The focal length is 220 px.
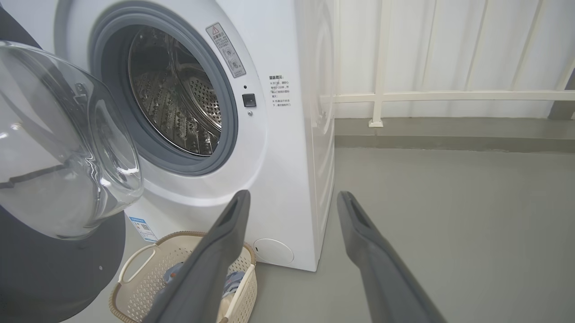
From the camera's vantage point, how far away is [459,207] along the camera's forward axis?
0.71 meters

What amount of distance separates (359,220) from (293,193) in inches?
13.61

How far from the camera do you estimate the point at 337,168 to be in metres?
1.00

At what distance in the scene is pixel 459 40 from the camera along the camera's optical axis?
925 mm

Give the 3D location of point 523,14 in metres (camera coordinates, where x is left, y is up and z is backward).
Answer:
(-0.947, 0.662, -0.804)

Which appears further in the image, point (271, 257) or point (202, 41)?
point (271, 257)

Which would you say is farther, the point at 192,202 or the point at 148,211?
the point at 148,211

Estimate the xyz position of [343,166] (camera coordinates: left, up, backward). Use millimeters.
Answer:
(-263, 59, -1011)

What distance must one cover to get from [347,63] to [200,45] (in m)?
0.97

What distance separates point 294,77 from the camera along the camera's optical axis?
1.030 feet

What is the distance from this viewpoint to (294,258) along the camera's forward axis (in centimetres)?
55.3

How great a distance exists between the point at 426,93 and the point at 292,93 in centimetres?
101.0

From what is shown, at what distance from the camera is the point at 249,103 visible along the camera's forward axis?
374mm

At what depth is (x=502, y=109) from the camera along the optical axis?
3.533ft

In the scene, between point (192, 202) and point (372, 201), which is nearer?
point (192, 202)

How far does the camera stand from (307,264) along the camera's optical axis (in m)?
0.55

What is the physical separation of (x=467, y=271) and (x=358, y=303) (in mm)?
287
